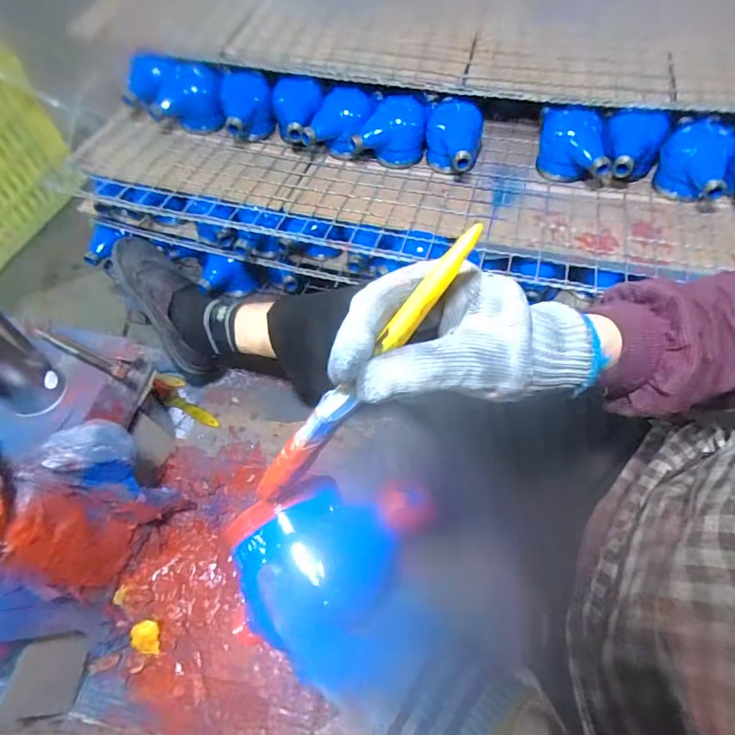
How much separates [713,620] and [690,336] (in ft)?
0.497

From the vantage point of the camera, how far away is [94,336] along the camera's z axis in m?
0.604

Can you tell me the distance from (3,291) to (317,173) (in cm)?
73.3

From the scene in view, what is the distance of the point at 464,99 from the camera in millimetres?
675

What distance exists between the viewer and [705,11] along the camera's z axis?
48.78 inches

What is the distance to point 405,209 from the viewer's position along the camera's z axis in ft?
2.184

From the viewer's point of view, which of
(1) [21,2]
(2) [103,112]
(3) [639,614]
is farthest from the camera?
(2) [103,112]

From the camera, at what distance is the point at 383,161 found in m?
0.724

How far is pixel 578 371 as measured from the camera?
25.9cm

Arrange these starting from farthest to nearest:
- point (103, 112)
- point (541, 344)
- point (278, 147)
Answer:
point (103, 112) > point (278, 147) > point (541, 344)

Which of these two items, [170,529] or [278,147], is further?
[278,147]

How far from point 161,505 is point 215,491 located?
0.115 meters

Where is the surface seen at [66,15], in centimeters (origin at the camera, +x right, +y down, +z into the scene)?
(-63.9, -74.8, 100.1)

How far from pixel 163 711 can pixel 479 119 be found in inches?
35.35

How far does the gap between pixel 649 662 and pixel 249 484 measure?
58.0cm

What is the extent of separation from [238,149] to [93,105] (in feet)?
2.481

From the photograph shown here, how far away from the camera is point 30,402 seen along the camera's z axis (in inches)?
21.04

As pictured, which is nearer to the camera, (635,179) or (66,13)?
(635,179)

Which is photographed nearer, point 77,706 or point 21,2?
point 77,706

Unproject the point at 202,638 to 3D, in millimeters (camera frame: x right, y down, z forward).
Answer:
(-220, 361, 628)

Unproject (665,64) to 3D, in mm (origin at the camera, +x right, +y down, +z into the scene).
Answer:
(411, -418, 651)

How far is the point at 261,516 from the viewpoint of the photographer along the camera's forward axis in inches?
28.34

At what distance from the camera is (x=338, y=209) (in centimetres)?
66.8
